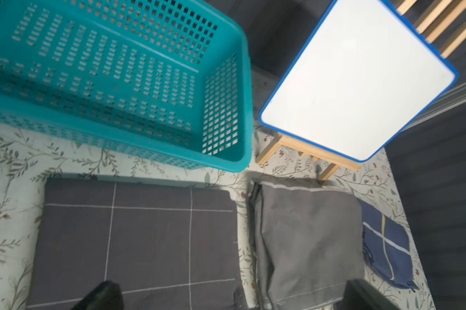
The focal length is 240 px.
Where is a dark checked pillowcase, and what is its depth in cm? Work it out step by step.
Position in the image: (152, 238)
Endpoints: (33, 268), (241, 285)
Size in the image = √((241 − 33)² + (285 − 268)²) = 209 px
Physical size ≈ 23.9 cm
Distance = focal length × physical size / size in the image = 240 × 23.9 / 209 = 27.4 cm
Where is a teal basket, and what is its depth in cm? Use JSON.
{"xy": [58, 41], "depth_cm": 33.1}
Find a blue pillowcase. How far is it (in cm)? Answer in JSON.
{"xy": [386, 251], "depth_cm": 56.1}
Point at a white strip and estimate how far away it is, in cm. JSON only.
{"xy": [365, 224], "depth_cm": 53.0}
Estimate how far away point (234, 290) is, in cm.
32.5
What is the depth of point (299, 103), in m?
0.361
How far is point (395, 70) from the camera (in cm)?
35.9
